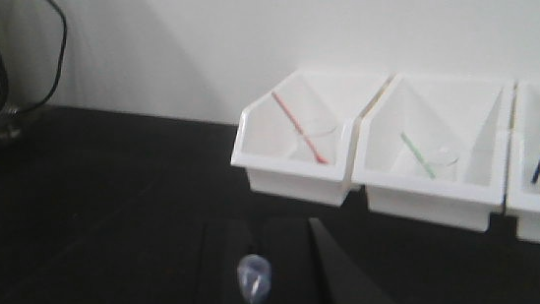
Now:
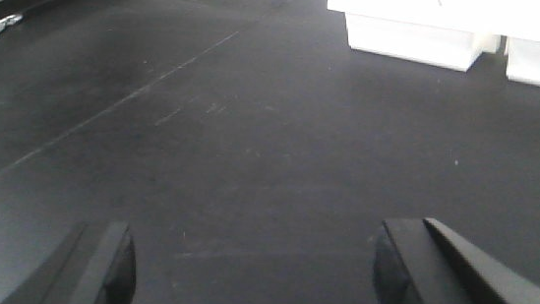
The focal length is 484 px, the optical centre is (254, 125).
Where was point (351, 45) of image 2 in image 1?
[253, 190]
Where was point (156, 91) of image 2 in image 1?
[89, 244]
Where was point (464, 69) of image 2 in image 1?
[338, 206]
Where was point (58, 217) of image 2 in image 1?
out of view
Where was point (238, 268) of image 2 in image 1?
out of view
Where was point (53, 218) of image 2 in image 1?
out of view
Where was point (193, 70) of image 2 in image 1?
[120, 220]
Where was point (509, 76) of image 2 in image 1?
[370, 210]
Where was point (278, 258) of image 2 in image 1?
out of view
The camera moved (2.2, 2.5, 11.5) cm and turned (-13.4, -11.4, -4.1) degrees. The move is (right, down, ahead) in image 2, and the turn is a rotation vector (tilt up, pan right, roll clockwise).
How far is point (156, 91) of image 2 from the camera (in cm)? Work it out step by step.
In image 1: (89, 244)
Lens distortion: small
Without the rotation = (89, 244) rotated by (13.4, 11.4, 4.1) degrees = (191, 118)
Disparity in x = 191 - 156 = 35 px
Pixels from centre = 191 - 254 = -63 px
Depth = (focal length · move right - pixels from centre · move ahead) / disparity = (484 · 2.2 - (-63) · 11.5) / 35 = (1064.8 - (-724.5)) / 35 = 1789.3 / 35 = 51.1 cm
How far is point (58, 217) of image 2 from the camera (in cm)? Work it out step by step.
In image 1: out of view, so can't triangulate
Depth ≈ 35.9 cm
